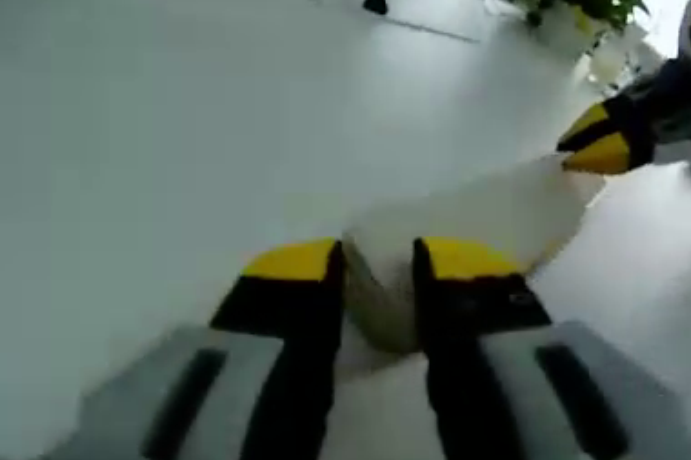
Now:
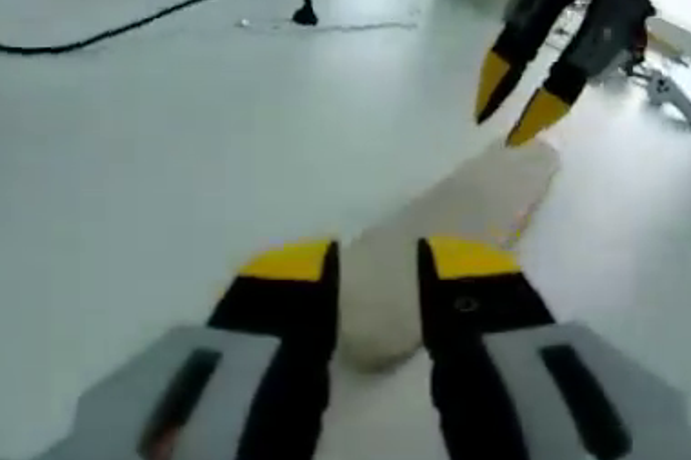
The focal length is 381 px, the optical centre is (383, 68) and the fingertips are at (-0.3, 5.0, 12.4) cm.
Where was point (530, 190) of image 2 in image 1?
[559, 221]
